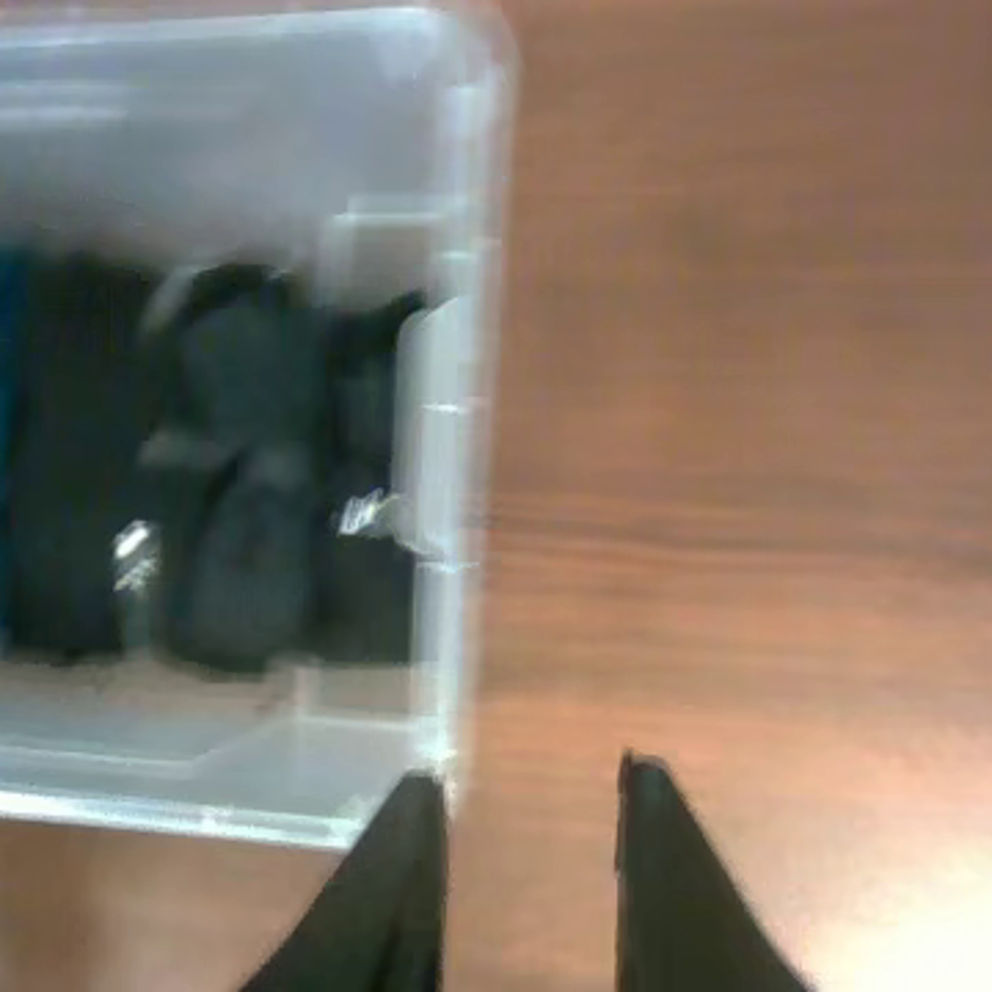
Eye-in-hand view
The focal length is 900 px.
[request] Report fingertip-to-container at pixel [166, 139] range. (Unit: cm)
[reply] Measured at the fingertips, my distance to the container is 36.5 cm.
